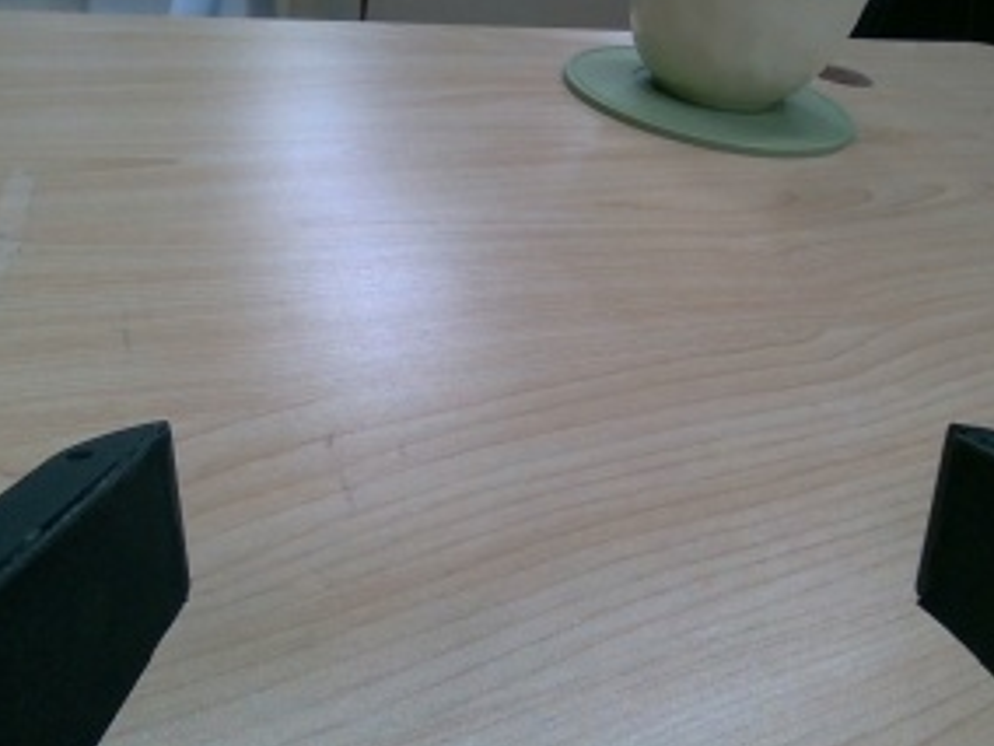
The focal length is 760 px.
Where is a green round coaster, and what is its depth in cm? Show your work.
Position in the image: (806, 127)
Edges: (565, 72), (847, 139)
Span in the image = sqrt((847 - 565)^2 + (139 - 72)^2) = 290 px
True span: about 15.0 cm
Distance = focal length * true span / span in the image = 760 * 15.0 / 290 = 39.3 cm
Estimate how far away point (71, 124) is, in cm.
29.2
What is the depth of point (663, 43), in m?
0.376
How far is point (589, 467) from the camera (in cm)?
18.4
